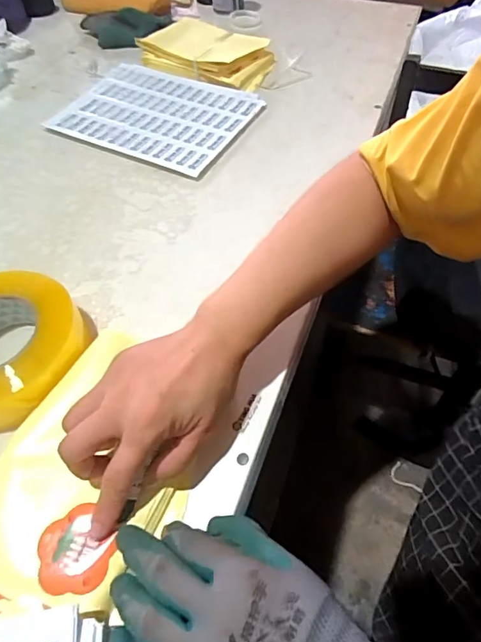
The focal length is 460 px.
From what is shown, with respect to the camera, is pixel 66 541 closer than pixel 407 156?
No

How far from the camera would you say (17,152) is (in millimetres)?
651

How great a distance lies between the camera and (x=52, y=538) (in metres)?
0.354

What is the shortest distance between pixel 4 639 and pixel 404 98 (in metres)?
0.751

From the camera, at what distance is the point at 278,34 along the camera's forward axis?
2.705 feet

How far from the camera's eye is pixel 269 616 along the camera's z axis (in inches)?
11.07

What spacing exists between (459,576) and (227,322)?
0.269 meters

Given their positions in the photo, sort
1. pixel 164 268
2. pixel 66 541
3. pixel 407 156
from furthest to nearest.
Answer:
1. pixel 164 268
2. pixel 66 541
3. pixel 407 156

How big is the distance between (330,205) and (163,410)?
20.7 centimetres

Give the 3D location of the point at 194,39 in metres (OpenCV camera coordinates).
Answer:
(-0.082, -0.497, 0.757)

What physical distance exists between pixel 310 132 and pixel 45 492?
55.9 cm

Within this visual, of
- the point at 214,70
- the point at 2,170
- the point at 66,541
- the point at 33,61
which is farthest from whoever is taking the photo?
the point at 33,61

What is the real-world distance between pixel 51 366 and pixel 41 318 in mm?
44

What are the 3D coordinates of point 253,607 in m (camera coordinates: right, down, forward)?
(0.009, 0.160, 0.281)

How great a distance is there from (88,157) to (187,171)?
151 mm

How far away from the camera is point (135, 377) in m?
0.348

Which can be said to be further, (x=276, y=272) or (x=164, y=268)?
(x=164, y=268)

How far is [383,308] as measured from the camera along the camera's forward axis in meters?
0.692

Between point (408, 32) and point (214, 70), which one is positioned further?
point (408, 32)

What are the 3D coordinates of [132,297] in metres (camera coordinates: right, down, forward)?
(-0.112, -0.027, 0.490)

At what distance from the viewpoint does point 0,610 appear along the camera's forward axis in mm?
348

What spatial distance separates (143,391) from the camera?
1.114 ft

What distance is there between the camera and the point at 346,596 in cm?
74.3
